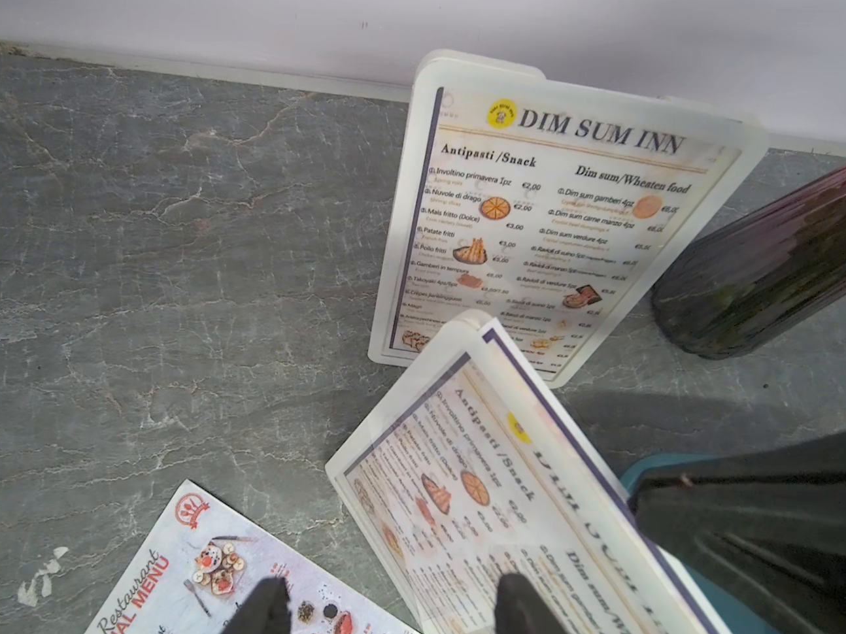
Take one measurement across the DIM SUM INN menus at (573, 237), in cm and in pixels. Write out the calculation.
Real span ≈ 16.6 cm
Endpoints: (393, 202), (674, 258)
Span in the image = √((674 − 393)² + (258 − 202)²) = 287 px
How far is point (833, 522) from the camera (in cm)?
9.3
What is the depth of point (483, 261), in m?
0.275
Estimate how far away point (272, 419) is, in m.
0.347
